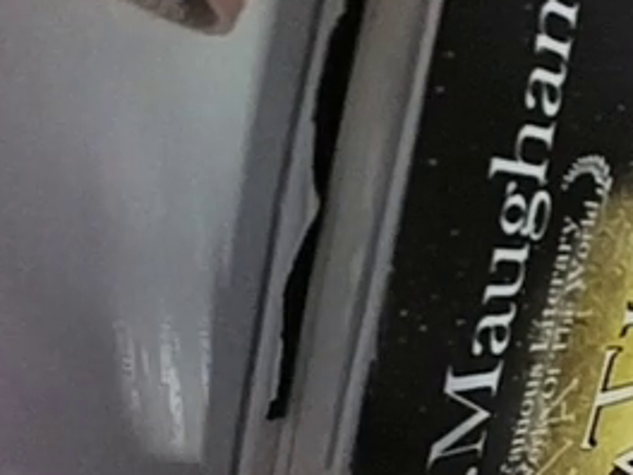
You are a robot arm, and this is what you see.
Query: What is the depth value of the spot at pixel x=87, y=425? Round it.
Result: 9 centimeters.
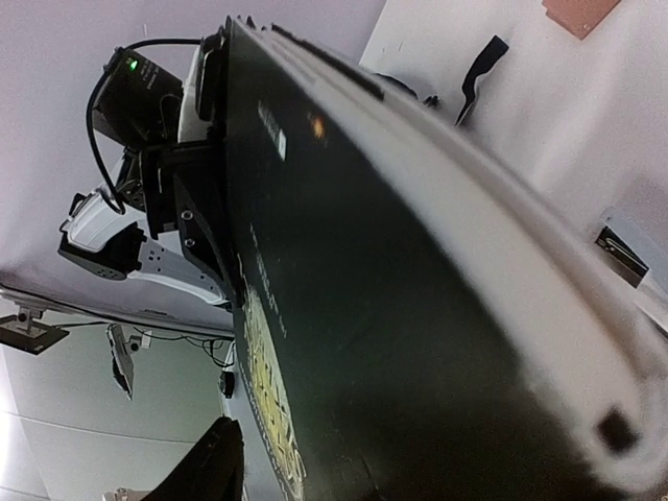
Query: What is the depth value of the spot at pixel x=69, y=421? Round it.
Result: 139 centimeters.
